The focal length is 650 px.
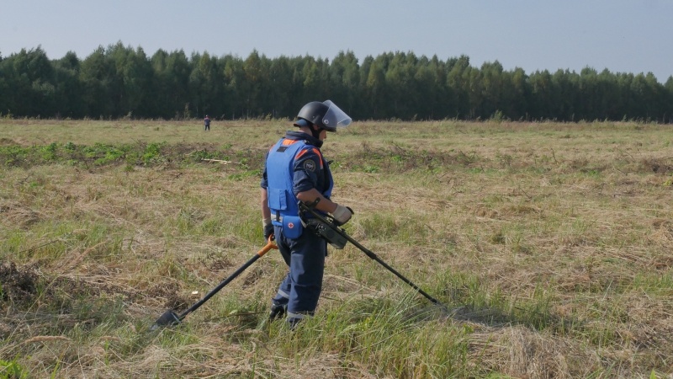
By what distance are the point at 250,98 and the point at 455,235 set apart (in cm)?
5419

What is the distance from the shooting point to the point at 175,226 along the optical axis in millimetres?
7832

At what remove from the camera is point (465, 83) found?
219 feet

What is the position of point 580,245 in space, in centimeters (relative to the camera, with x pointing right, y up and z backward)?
(271, -62, -719)

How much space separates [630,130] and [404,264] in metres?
32.5

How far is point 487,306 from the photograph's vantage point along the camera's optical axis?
502 centimetres

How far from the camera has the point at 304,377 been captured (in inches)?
143

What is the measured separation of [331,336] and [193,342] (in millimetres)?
879

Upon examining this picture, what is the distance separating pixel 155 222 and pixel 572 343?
17.9 ft

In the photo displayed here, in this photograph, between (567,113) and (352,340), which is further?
(567,113)

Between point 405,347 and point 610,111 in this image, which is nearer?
point 405,347

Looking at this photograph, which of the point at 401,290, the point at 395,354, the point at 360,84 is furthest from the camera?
the point at 360,84

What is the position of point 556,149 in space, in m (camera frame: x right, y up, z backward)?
(6.80, 1.23, -19.97)

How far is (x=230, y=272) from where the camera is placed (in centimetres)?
597

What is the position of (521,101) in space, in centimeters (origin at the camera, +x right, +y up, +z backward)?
(1991, 943, -6938)

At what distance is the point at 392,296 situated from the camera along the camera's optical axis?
16.3ft

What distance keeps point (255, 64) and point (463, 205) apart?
52427 mm

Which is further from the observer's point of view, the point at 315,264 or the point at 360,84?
the point at 360,84

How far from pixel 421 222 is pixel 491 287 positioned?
2.50 m

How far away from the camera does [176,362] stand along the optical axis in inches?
148

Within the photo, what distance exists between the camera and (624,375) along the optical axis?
155 inches

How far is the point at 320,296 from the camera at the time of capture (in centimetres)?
517

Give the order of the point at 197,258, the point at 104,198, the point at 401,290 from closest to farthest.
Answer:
the point at 401,290 < the point at 197,258 < the point at 104,198
